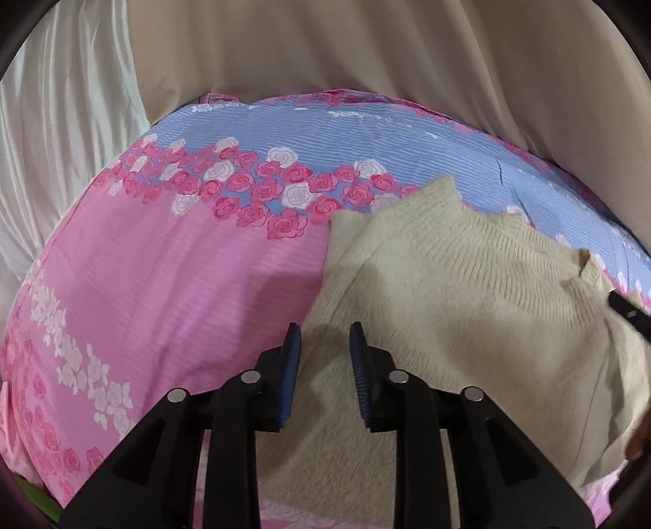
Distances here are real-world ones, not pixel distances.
(1) Measure pixel column 489, row 117 to pixel column 452, row 409, straight line.
Solution: About 47.4cm
(2) Please tell me the depth of pixel column 489, row 117 as seen from the camera.
Solution: About 31.8cm
(3) Range to pixel column 486, row 269?
Solution: About 16.7cm
(4) Where along the depth axis is pixel column 274, row 326, counting from the camera?
Solution: About 17.2cm
(5) Between pixel column 452, row 409 and pixel column 156, row 242, which is at greater depth?
Solution: Pixel column 156, row 242
(6) farther from camera: pixel column 381, row 301 than pixel column 451, row 208? (Y/N)
Solution: N
(7) Distance of pixel column 381, row 301 relative to pixel column 451, row 208?
Solution: About 11.1cm
